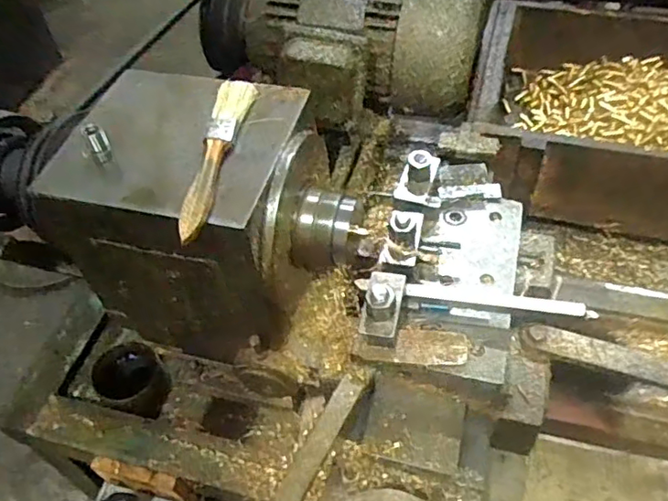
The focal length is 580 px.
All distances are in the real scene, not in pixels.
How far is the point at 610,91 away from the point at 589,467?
1.668ft

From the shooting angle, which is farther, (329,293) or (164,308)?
(329,293)

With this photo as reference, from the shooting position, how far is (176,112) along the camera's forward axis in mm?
482

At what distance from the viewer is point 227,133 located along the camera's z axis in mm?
439

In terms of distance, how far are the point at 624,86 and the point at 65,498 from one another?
52.94 inches

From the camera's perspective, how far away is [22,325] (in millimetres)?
1643

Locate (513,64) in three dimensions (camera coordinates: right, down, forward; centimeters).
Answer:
(27.7, -28.7, 89.7)

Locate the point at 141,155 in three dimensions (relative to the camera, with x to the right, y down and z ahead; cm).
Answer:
(-15.2, -7.5, 46.0)

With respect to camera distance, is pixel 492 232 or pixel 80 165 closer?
pixel 80 165

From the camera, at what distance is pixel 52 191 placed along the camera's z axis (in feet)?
1.400

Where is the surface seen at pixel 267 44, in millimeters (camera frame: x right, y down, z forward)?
(-82, -254, 716)

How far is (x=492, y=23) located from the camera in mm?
810

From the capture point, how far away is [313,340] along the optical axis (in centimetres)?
52.8

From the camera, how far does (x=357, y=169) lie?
0.735 meters

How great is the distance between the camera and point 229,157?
43.1 centimetres

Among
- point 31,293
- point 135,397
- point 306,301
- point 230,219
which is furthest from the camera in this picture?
point 31,293

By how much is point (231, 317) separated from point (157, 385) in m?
0.249

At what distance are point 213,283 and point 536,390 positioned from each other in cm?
27.1

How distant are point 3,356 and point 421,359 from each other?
4.826 ft

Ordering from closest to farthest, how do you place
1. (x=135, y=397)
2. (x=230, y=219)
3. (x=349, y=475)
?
(x=230, y=219)
(x=349, y=475)
(x=135, y=397)

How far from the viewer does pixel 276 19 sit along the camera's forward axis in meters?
0.702

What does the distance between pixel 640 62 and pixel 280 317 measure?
66.4cm

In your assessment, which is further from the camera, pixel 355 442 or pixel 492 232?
pixel 492 232
